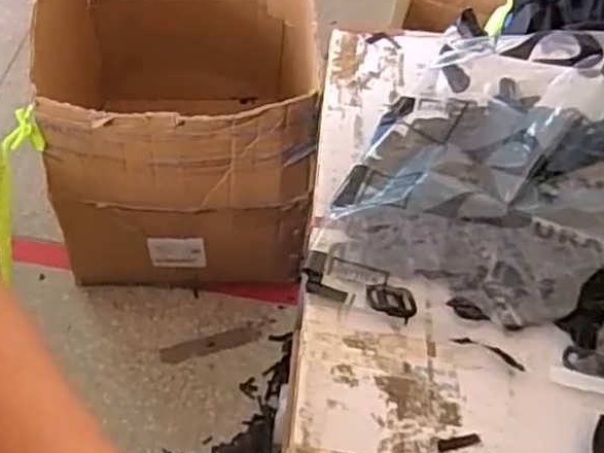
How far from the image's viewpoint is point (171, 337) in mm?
1309

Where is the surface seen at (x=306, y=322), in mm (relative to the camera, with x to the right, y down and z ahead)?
(0, 70, 528)

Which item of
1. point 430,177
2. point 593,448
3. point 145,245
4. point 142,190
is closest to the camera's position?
point 593,448

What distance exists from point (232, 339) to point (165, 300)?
15.4 cm

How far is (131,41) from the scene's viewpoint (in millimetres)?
1468

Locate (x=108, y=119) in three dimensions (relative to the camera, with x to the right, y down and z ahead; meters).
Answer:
(-0.274, -0.151, 0.940)

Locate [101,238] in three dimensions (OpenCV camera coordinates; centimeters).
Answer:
(-35.7, 2.2, 119.0)

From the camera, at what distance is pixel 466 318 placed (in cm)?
53.9

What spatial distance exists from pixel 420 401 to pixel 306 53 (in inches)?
42.27

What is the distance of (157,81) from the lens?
1517 mm

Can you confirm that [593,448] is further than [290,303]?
No

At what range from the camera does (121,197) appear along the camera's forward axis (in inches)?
42.96

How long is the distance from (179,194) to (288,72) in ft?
1.735

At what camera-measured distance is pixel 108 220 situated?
1.146 m

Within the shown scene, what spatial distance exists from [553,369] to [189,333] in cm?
88.9

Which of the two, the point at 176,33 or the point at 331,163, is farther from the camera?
the point at 176,33

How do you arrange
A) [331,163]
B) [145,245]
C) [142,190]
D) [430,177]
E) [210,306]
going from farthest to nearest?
1. [210,306]
2. [145,245]
3. [142,190]
4. [331,163]
5. [430,177]

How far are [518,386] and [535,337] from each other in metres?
0.040

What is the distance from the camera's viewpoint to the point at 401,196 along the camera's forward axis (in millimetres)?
556

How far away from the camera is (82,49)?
1.456 m

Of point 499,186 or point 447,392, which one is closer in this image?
point 447,392

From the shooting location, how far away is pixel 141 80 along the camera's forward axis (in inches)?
59.52

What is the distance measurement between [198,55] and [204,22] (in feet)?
0.248
